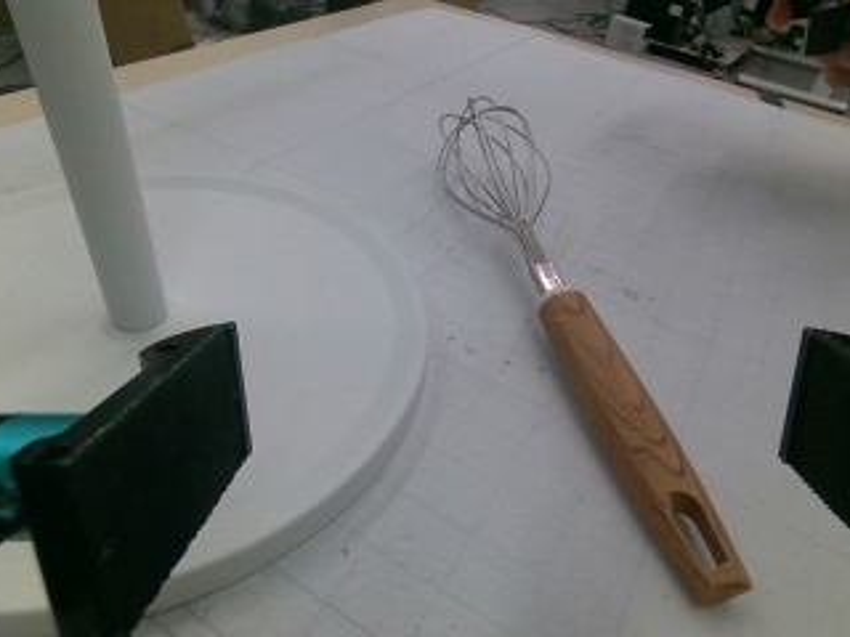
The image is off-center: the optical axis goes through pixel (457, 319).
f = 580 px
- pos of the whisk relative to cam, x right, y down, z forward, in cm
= (2.2, -9.1, 35.6)
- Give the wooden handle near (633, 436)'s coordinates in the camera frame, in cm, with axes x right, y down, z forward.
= (5.8, 3.8, 18.8)
